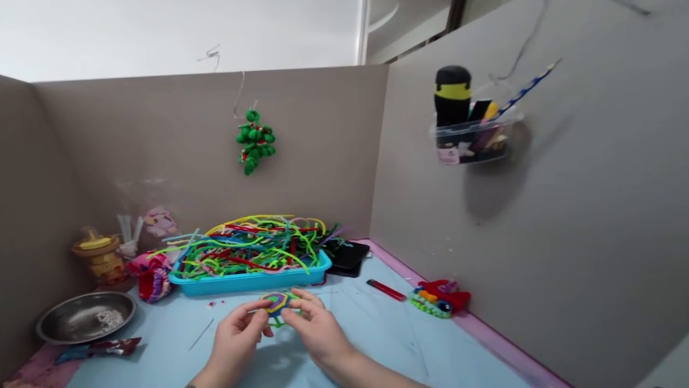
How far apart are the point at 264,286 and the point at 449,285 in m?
0.367

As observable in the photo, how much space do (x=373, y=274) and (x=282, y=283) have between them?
0.234 m

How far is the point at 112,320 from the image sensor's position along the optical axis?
1.170ft

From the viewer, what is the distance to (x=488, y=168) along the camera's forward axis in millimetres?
484

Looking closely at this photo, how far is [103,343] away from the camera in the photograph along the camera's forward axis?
0.282 m

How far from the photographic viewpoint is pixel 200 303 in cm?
44.5

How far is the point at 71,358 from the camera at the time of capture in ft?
0.865

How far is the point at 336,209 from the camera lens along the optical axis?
3.463 feet

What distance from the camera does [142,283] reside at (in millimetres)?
447

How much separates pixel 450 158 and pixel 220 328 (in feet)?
1.486

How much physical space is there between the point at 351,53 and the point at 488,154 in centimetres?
200.9

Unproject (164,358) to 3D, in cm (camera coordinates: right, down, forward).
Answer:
(-27.6, 34.6, 30.0)

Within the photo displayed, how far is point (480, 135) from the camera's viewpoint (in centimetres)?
41.7

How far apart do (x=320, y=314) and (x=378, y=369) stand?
10.3cm

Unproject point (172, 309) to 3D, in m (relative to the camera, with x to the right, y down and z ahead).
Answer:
(-0.344, 0.315, 0.417)

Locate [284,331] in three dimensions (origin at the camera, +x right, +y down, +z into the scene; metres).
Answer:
(-0.099, 0.320, 0.400)

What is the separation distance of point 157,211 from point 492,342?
770 mm

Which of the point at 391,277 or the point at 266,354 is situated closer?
the point at 266,354

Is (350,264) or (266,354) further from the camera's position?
(350,264)

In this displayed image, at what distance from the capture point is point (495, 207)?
478 mm
